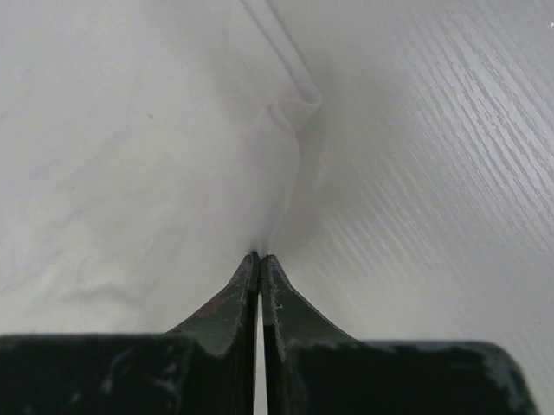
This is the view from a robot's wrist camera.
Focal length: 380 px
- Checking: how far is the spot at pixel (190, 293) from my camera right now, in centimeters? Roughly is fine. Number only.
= 20
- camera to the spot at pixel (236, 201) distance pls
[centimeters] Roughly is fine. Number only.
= 18
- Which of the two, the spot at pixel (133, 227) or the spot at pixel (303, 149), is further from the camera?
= spot at pixel (133, 227)
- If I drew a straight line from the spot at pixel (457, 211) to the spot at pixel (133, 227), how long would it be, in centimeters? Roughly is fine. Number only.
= 16
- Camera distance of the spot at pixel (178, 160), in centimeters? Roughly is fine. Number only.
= 18
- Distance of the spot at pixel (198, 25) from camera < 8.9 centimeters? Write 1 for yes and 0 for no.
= 0
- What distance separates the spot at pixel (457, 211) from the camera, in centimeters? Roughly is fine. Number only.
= 15
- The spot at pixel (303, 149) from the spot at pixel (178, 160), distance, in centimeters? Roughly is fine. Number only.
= 6
